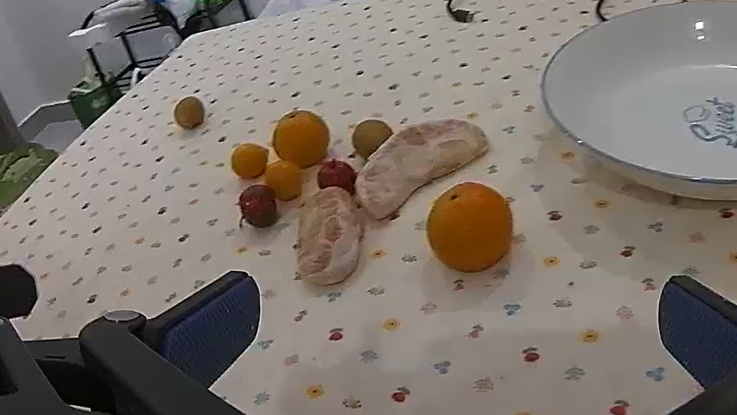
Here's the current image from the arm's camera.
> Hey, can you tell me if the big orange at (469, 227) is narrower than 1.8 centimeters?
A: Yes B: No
B
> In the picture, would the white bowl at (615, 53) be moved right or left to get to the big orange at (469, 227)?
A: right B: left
B
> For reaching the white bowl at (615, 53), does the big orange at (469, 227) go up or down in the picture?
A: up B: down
A
